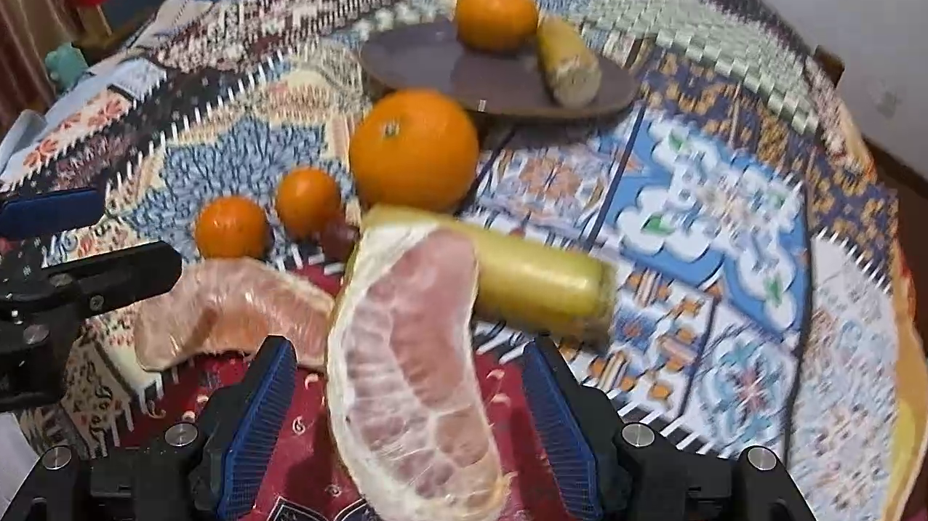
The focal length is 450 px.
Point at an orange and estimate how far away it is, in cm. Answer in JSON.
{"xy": [417, 147], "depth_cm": 19.7}
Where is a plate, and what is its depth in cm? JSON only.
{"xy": [412, 56], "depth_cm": 31.1}
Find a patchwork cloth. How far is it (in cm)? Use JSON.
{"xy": [760, 321], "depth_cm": 16.1}
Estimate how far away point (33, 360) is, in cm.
7.4
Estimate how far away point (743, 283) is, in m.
0.171
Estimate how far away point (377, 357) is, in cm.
14.0
